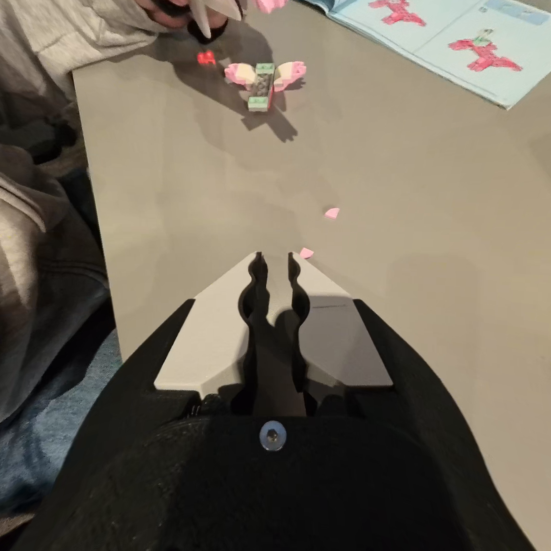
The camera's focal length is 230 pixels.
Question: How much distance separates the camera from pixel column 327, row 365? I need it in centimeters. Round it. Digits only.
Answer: 7

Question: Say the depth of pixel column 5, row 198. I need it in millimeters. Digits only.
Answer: 168

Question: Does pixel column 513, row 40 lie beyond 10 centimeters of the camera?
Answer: yep

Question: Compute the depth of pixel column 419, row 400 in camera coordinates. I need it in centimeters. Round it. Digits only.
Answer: 6

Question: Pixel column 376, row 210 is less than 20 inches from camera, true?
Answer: yep

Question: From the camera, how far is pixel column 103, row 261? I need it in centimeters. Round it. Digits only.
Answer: 27

